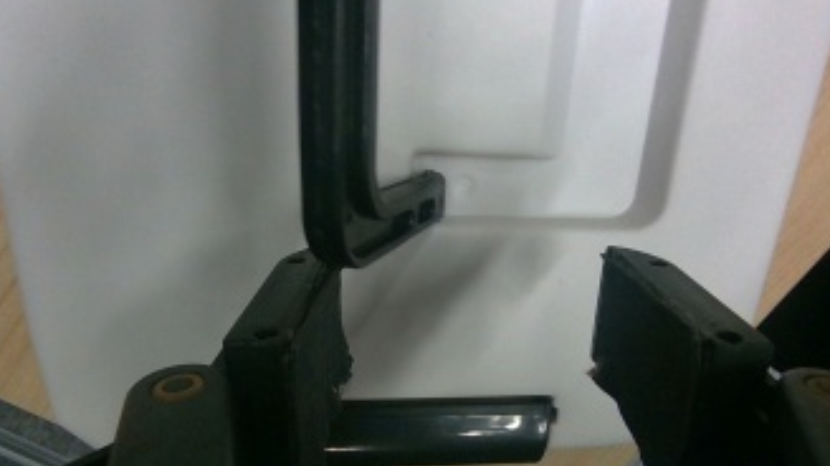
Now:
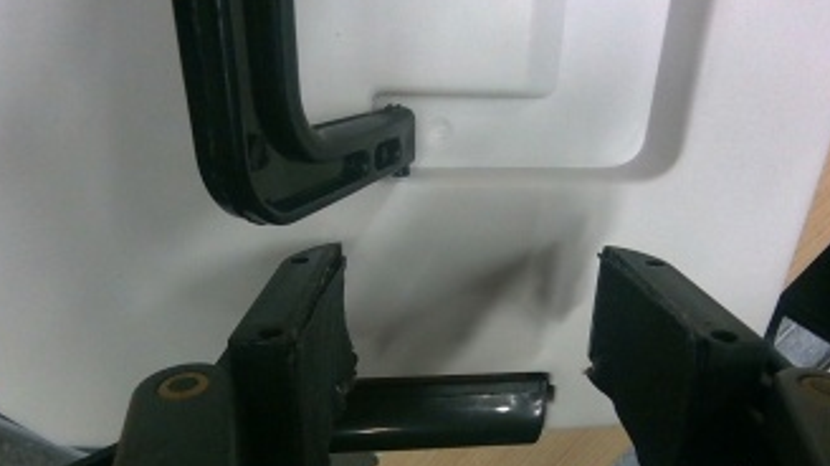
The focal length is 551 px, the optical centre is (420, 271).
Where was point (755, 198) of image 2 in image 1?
[727, 246]
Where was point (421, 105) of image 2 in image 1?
[451, 166]
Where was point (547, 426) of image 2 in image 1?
[550, 446]
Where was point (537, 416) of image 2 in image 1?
[541, 436]
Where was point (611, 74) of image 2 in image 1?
[607, 141]
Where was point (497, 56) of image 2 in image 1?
[514, 125]
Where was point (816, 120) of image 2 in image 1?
[775, 182]
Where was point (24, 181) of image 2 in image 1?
[109, 218]
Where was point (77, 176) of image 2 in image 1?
[155, 214]
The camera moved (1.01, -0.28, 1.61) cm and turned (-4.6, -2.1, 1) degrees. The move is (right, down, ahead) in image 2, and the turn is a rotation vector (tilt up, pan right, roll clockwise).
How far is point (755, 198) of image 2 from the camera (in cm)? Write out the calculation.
Match in image 1: (727, 246)
Lens distortion: small
Without the rotation = (727, 246) rotated by (4.6, 2.1, -1) degrees = (756, 195)
Shift in y = 195 - 198 = -3 px, too small to triangulate
Depth by eye ~ 11.2 cm
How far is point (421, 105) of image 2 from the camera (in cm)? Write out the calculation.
Match in image 1: (451, 166)
Lens distortion: small
Without the rotation = (451, 166) rotated by (4.6, 2.1, -1) degrees = (470, 118)
Shift in x = 470 - 421 = 49 px
Pixels from centre = 470 - 420 = 50 px
Depth = (focal length * move right - pixels from centre * move ahead) / shift = (551 * 1.01 - 50 * 1.61) / 49 = (556.51 - 80.5) / 49 = 476.01 / 49 = 9.7 cm
